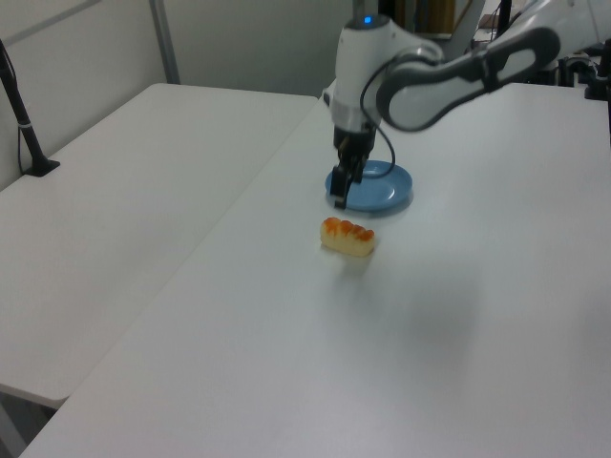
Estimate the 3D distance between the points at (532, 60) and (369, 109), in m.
0.262
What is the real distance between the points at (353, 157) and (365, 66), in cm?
18.2
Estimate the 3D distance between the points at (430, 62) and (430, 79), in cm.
5.4
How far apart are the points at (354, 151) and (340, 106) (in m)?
0.089
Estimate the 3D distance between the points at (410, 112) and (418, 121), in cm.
2.2
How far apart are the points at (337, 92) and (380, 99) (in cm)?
11.9
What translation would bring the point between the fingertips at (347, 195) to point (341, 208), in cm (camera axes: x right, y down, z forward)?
-1.6, 2.8, -4.7
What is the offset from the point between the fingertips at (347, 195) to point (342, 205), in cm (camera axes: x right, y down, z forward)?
-1.4, 2.2, -5.1
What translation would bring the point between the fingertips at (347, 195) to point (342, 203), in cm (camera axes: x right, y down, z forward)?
-1.5, 1.9, -5.5
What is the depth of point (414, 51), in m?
0.882
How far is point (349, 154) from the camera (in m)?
1.020
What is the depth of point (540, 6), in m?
0.789
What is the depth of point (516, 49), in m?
0.785
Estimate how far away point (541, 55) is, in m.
0.788
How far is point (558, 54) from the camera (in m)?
0.801
